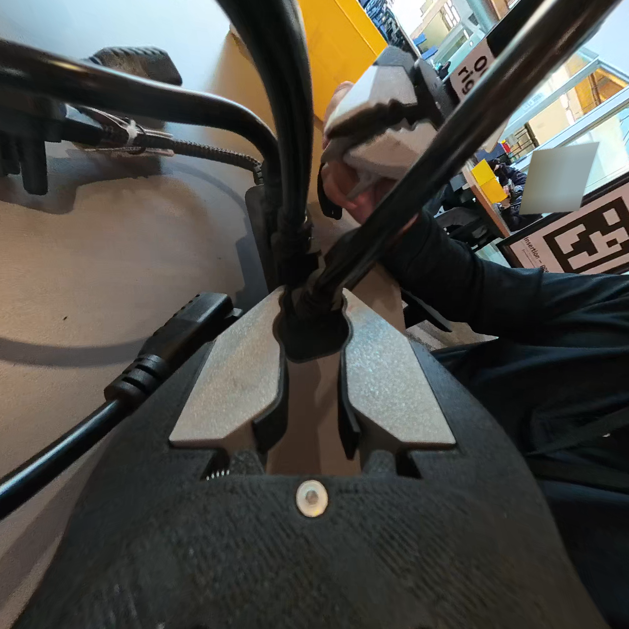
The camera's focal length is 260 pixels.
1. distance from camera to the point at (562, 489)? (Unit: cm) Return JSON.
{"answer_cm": 25.4}
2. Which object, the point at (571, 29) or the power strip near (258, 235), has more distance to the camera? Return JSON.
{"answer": "power strip near (258, 235)"}
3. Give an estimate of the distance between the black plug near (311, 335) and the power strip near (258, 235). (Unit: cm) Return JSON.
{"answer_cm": 6.6}
